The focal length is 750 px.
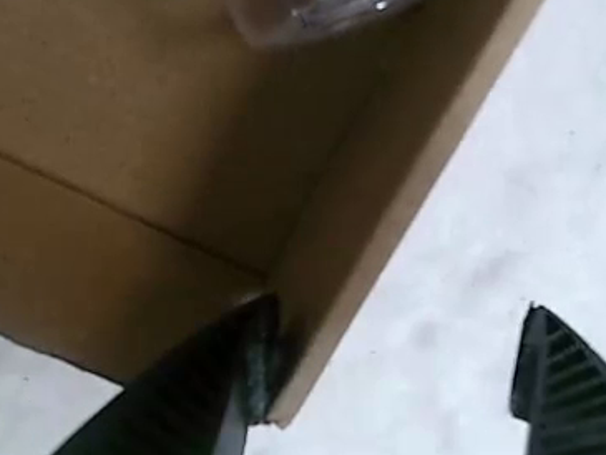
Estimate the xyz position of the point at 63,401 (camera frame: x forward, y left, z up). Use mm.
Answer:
(178, 56, -41)

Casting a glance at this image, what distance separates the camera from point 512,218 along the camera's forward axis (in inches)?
6.54

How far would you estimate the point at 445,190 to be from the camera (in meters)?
0.164

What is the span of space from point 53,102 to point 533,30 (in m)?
0.100

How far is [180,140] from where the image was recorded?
0.163 meters

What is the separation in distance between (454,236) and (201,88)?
0.064 metres

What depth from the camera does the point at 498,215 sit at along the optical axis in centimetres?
16.6

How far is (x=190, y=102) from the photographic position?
0.161 metres

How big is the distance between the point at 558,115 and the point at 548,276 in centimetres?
3.7

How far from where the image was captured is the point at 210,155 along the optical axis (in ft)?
0.539

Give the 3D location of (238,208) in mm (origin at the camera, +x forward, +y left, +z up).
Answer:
(167, 14, 4)

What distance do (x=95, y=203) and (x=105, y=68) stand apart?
2.9 centimetres

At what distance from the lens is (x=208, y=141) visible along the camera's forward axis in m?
0.163

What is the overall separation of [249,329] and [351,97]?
0.189ft

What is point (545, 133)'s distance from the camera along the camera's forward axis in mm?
161

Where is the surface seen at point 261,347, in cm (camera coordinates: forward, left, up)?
(12.8, 0.7, -2.1)

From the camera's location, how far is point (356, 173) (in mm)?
143
